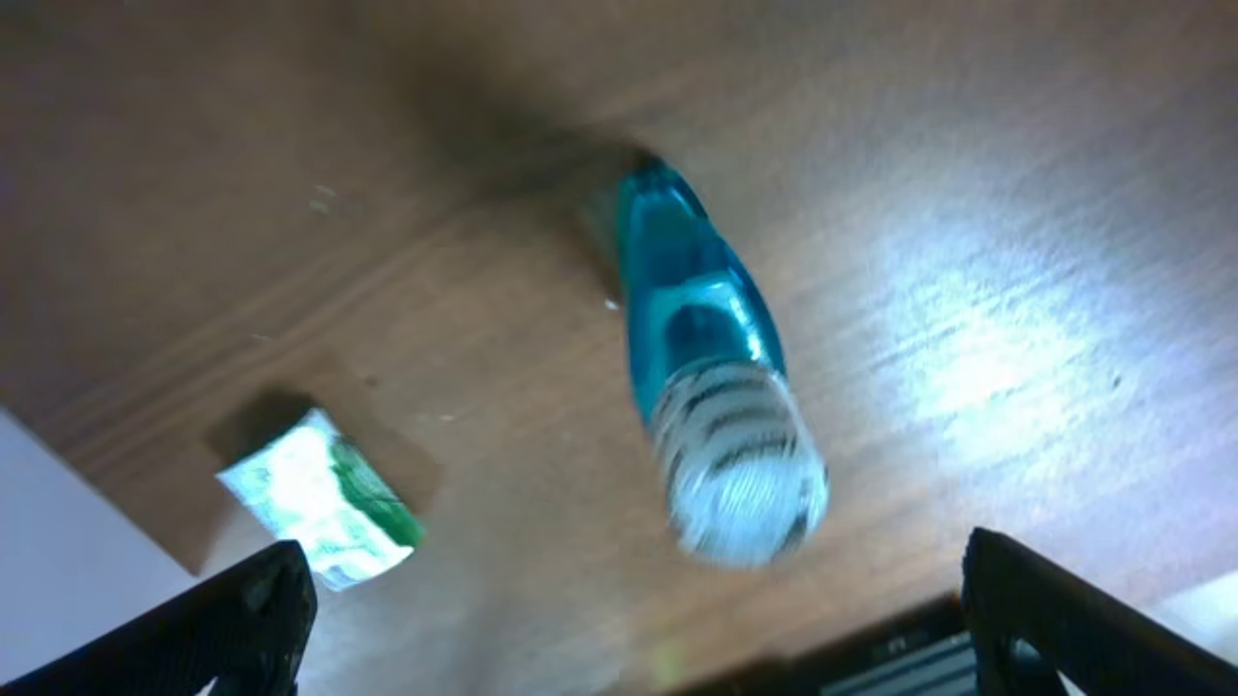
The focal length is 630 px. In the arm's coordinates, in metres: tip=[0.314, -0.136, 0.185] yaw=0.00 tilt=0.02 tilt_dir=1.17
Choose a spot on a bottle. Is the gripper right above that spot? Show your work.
Bottle: at (745, 480)
Where the gripper would land: (611, 248)
Gap right in the image ≈ 0.025 m
Gap up in the image ≈ 0.000 m
Image right, in the arm's axes = (cos(yaw), sin(yaw)) = (cos(0.00), sin(0.00)) = (1.000, 0.000)
Image up, in the arm's axes = (-sin(yaw), cos(yaw)) = (0.000, 1.000)
Move = gap right × image right + gap up × image up = 0.025 × (1.000, 0.000) + 0.000 × (0.000, 1.000) = (0.025, 0.000) m
New position = tip + move = (0.314, -0.136) + (0.025, 0.000) = (0.339, -0.136) m
Distance to move = √(0.025² + 0.000²) = 0.025 m
Lined up (within 0.02 m)? 0.025 ≥ 0.02, so no
